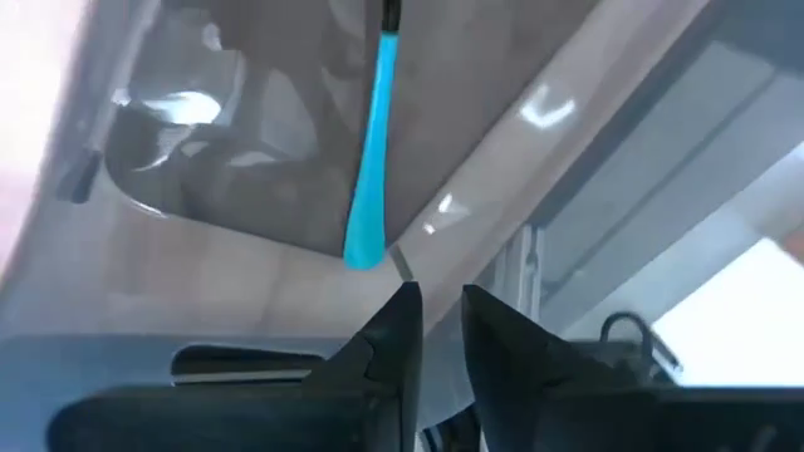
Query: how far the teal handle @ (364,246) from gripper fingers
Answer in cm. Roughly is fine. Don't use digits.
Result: nine centimetres
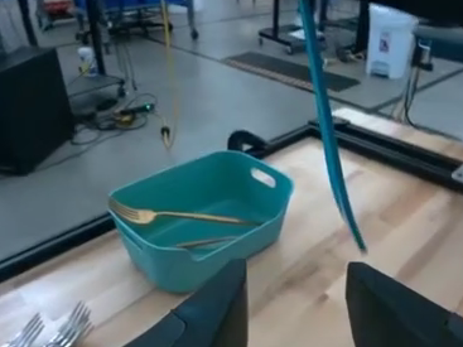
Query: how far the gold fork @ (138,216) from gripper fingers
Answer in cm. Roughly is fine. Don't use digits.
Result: forty-one centimetres
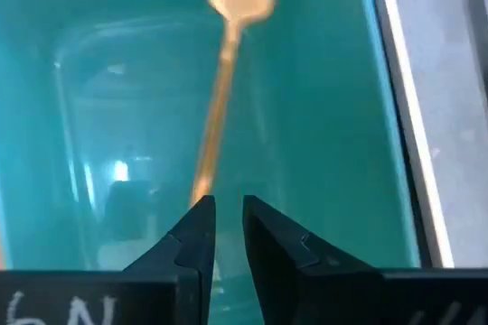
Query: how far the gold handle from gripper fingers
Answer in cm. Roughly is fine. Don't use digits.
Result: eight centimetres
